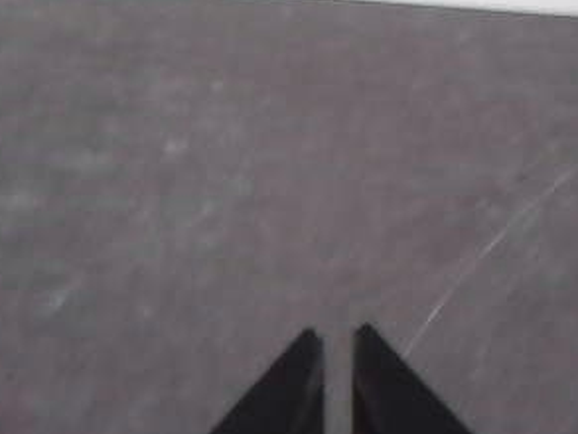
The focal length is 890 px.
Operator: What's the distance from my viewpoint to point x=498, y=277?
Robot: 0.398 m
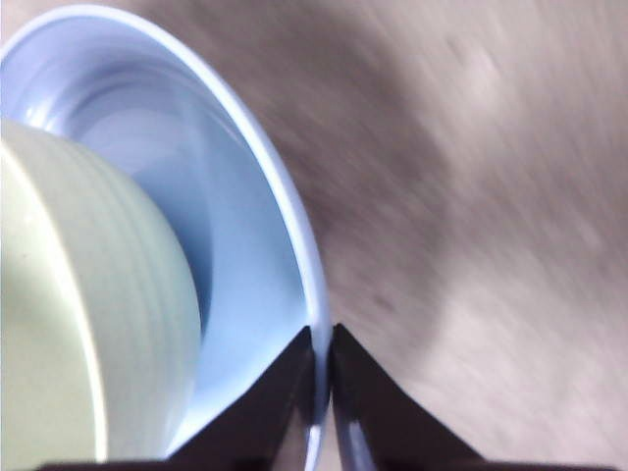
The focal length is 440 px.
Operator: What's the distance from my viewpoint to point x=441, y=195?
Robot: 0.136 m
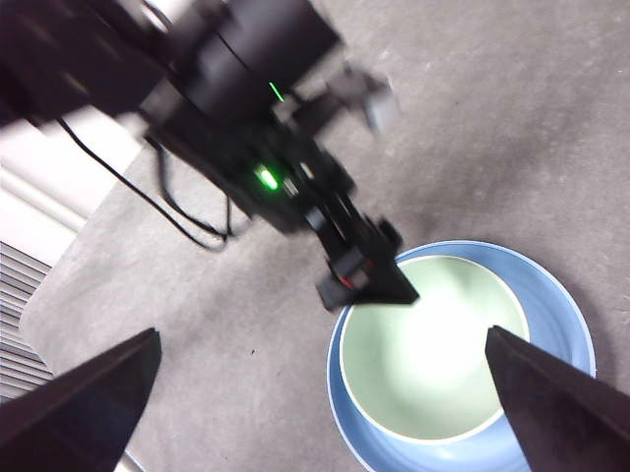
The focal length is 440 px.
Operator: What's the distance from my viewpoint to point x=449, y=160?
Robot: 0.463 m
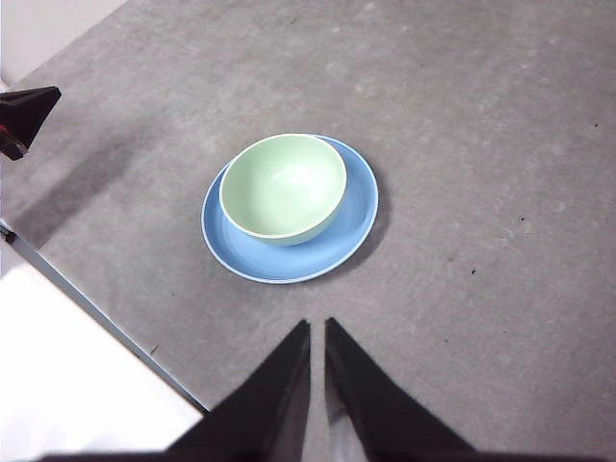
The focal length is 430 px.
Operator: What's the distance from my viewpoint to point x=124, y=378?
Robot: 0.432 m
